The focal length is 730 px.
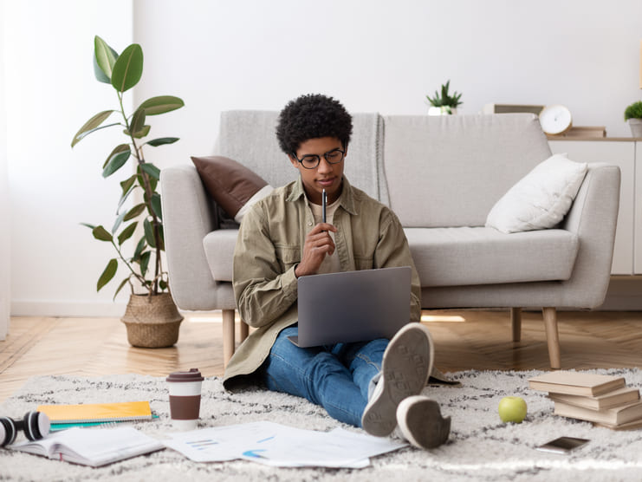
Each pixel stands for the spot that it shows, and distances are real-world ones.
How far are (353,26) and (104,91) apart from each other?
4.53 feet

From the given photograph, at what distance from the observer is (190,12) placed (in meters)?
3.93

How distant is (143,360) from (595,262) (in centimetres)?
170

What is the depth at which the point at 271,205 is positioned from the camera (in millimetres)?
2159

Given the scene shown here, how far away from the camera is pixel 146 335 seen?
3.03m

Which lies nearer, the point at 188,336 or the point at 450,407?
the point at 450,407

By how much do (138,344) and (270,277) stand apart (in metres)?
1.20

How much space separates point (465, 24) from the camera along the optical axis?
4.03 m

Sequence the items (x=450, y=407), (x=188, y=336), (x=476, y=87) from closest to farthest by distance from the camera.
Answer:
(x=450, y=407) → (x=188, y=336) → (x=476, y=87)

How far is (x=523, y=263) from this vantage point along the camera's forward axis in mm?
2492

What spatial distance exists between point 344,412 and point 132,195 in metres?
2.47

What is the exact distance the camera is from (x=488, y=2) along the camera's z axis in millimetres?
4033

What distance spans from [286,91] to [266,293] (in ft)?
7.19

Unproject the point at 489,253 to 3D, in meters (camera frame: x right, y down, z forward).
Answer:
(0.58, 0.04, 2.49)

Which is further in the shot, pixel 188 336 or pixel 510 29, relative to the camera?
pixel 510 29

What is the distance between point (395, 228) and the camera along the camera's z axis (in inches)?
86.7

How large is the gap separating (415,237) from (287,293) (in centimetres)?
77

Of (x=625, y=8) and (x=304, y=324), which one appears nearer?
(x=304, y=324)

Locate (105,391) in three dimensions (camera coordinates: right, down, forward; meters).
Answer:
(-0.64, 0.45, 2.16)

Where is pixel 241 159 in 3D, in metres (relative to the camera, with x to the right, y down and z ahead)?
(-0.33, -0.33, 2.99)

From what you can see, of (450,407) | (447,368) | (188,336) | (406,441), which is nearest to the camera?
(406,441)

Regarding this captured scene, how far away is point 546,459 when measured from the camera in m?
1.55

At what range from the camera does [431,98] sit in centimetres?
400
